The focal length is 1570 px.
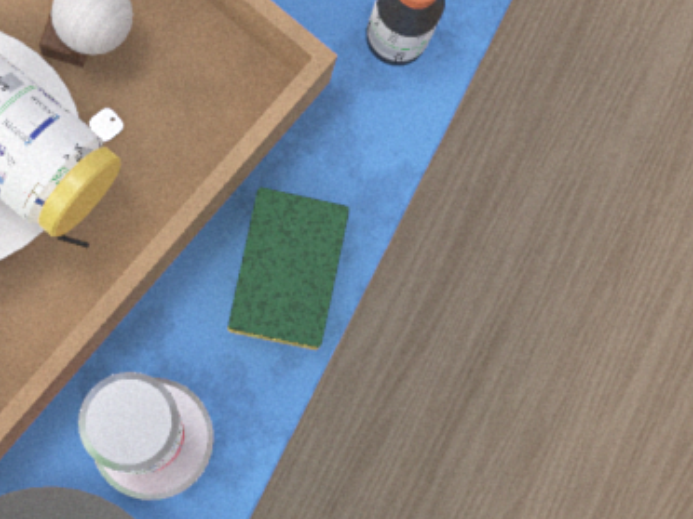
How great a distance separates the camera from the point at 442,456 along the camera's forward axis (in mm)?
1946

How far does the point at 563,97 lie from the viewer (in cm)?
202.7

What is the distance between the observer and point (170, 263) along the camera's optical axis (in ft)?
3.76

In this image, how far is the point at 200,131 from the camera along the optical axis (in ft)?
3.82

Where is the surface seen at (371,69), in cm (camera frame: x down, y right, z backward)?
(-14.4, 1.9, -118.7)

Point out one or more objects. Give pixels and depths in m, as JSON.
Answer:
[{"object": "ball", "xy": [92, 13], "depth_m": 1.084}, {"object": "can", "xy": [131, 423], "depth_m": 0.834}, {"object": "bottle", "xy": [405, 13], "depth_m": 1.084}, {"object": "sponge", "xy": [289, 268], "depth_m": 1.131}]

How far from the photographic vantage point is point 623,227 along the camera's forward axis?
2.01 meters

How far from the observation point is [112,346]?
1.14 meters

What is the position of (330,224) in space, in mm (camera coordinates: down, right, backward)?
(-26, -11, -1138)

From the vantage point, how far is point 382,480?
1935mm

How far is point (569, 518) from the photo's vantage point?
6.395 feet
